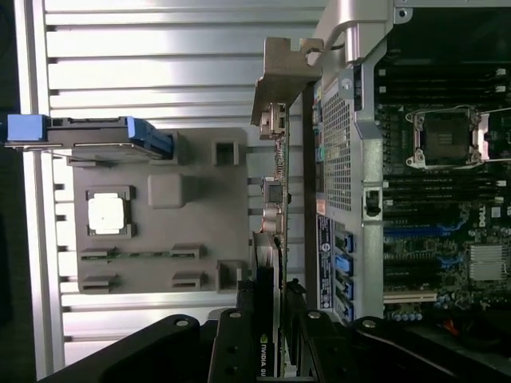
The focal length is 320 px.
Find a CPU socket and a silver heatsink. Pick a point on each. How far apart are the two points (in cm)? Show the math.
CPU socket: pixel (444, 144), depth ~ 39.2 cm
Silver heatsink: pixel (489, 258), depth ~ 39.6 cm
Difference in the image plane ~ 15.8 cm
Depth difference = 39.6 - 39.2 = 0.4 cm
Straight-line distance = sqrt(difference in the image plane**2 + depth difference**2) = sqrt(15.8**2 + 0.4**2) = 15.8 cm
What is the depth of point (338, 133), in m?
0.296
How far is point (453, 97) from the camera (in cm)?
38.9
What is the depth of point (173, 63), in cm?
39.9
